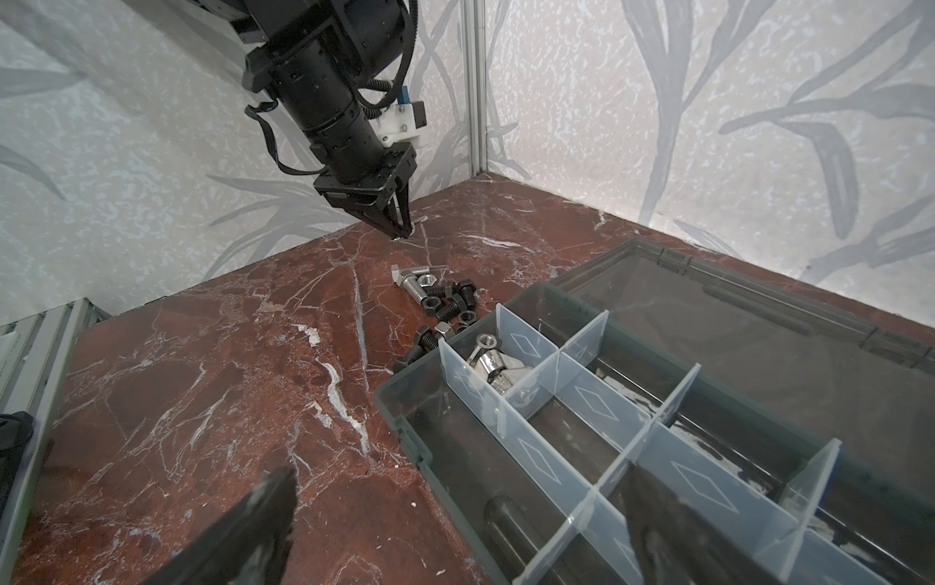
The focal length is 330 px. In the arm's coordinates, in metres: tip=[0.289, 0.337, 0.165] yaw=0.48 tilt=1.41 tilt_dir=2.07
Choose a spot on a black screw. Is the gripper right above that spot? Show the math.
Black screw: pixel (465, 287)
Spot straight below the gripper: below the image
Offset right in the image ≈ 0.005 m
Offset up in the image ≈ 0.274 m
Image right, in the arm's axes = (cos(yaw), sin(yaw)) = (cos(0.48), sin(0.48)) = (0.887, 0.462)
Image up, in the arm's axes = (-sin(yaw), cos(yaw)) = (-0.462, 0.887)
Move = offset right × image right + offset up × image up = 0.005 × (0.887, 0.462) + 0.274 × (-0.462, 0.887) = (-0.122, 0.245) m
New position = tip + move = (0.289, 0.337) + (-0.122, 0.245) = (0.167, 0.582) m
Length of the move = √((-0.122)² + 0.245²) = 0.274 m
Lined up (within 0.02 m)? 0.274 ≥ 0.02, so no
